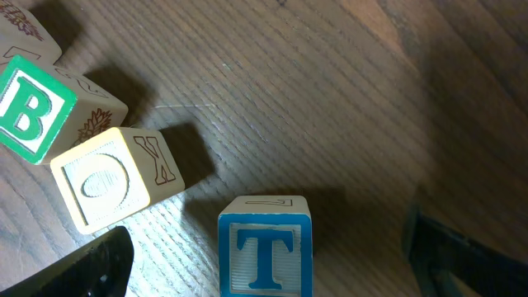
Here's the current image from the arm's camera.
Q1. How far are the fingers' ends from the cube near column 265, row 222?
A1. Roughly 1.5 centimeters.

